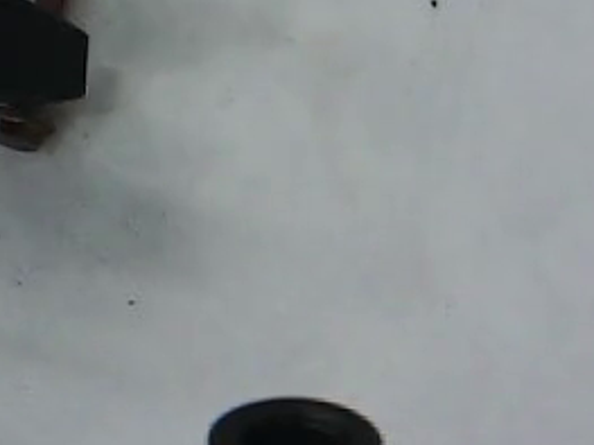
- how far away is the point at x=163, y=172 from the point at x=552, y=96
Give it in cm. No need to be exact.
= 12
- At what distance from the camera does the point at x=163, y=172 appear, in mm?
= 354
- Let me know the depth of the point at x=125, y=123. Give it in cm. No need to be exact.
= 36
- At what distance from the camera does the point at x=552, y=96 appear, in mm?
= 331
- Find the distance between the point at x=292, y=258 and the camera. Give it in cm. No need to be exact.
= 34
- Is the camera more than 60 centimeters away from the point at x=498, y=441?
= No
